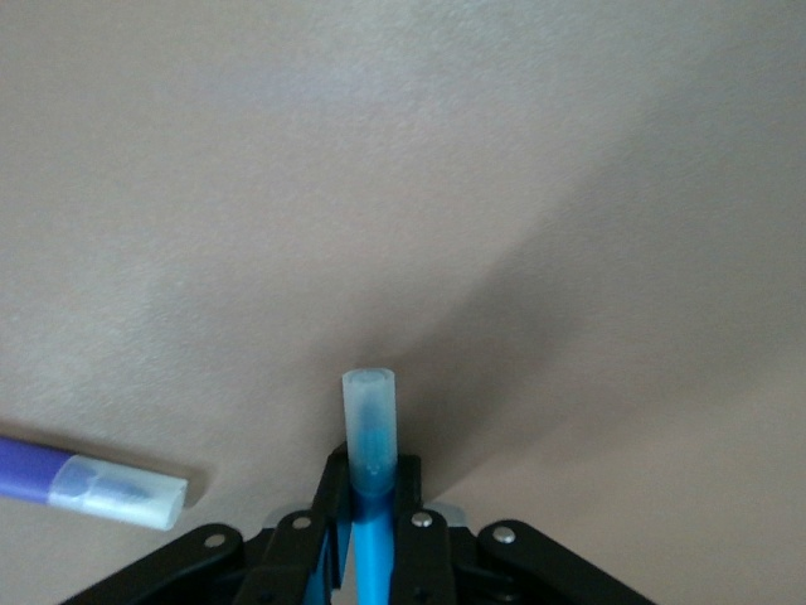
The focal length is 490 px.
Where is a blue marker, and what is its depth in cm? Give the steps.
Location: (368, 387)
Endpoints: (352, 488), (394, 485)
Apparent size = sqrt((394 - 352)^2 + (488 - 485)^2) = 42 px
Physical size: about 1.2 cm
Distance = focal length * physical size / apparent size = 490 * 1.2 / 42 = 14.0 cm
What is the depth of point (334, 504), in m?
0.128
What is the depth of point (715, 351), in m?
0.151
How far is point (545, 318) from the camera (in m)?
0.147
